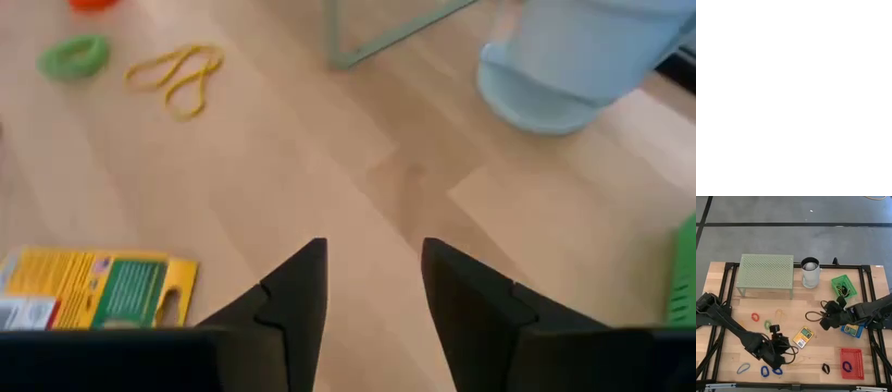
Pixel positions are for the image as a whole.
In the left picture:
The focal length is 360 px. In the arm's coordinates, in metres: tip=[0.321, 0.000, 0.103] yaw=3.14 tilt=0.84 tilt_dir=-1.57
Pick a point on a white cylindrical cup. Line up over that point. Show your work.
White cylindrical cup: at (593, 54)
Spot straight below the gripper: (364, 315)
Offset right in the image ≈ 0.138 m
Offset up in the image ≈ 0.138 m
Image right, in the arm's axes = (cos(yaw), sin(yaw)) = (cos(3.14), sin(3.14)) = (-1.000, 0.002)
Image up, in the arm's axes = (-sin(yaw), cos(yaw)) = (-0.002, -1.000)
Move = offset right · image right + offset up · image up = 0.138 · (-1.000, 0.002) + 0.138 · (-0.002, -1.000) = (-0.138, -0.138) m
New position = tip + move = (0.321, 0.000) + (-0.138, -0.138) = (0.183, -0.138) m
Distance to move = √((-0.138)² + (-0.138)²) = 0.195 m
Lined up already (within 0.02 m)? 0.195 ≥ 0.02, so no
